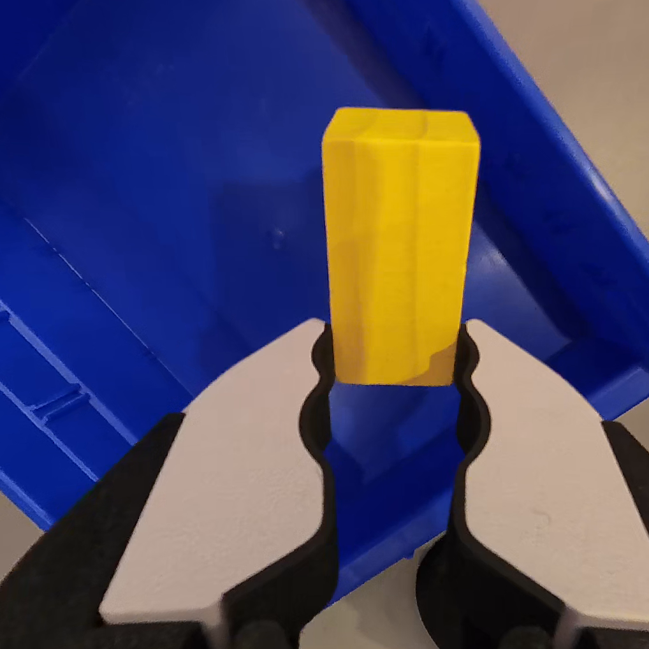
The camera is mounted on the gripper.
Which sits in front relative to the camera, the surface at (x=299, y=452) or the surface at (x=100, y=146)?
The surface at (x=299, y=452).
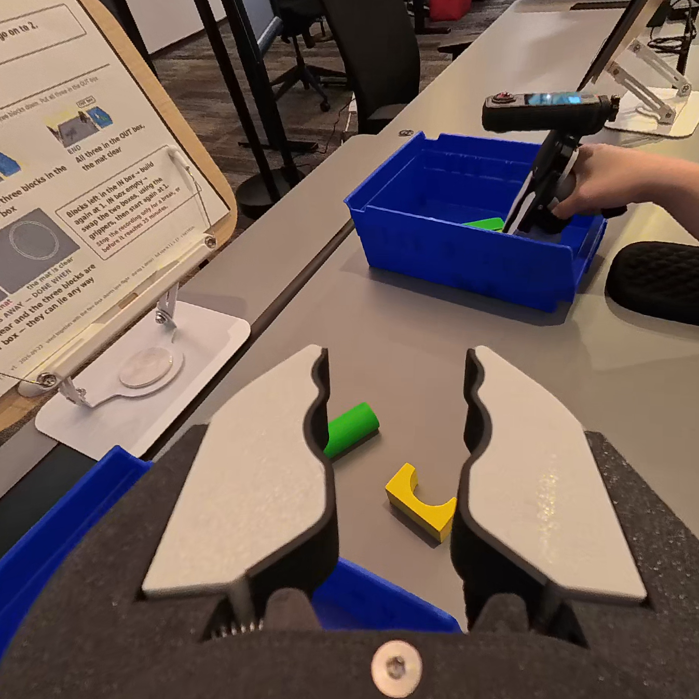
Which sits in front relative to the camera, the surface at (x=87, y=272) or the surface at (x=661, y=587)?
The surface at (x=661, y=587).
